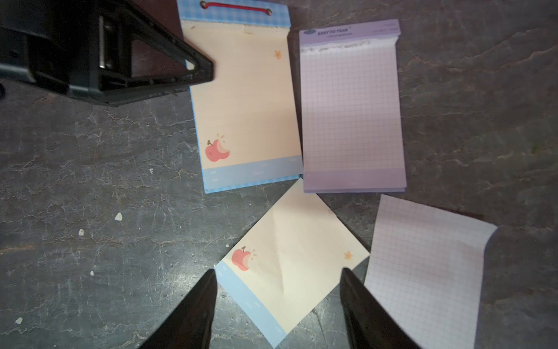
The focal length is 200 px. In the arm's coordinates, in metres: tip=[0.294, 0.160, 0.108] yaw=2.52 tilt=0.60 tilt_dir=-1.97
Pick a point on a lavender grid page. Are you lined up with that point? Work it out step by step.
Lavender grid page: pixel (422, 271)
Spot straight below the gripper: (291, 239)
Offset right in the image: about 0.116 m
Offset up in the image: about -0.023 m
Image right, in the arm's axes = (cos(yaw), sin(yaw)) = (cos(2.52), sin(2.52)) = (-0.813, 0.582)
Image up, in the arm's axes = (-sin(yaw), cos(yaw)) = (-0.582, -0.813)
Move = offset right * image right + offset up * image up = 0.116 * (-0.813, 0.582) + (-0.023) * (-0.582, -0.813) = (-0.081, 0.086) m
Goal = tip + move = (0.294, 0.160) + (-0.081, 0.086) = (0.213, 0.246) m
Length of the move = sqrt((-0.081)^2 + 0.086^2) = 0.118 m
Lined up (within 0.02 m)? 0.118 >= 0.02, so no
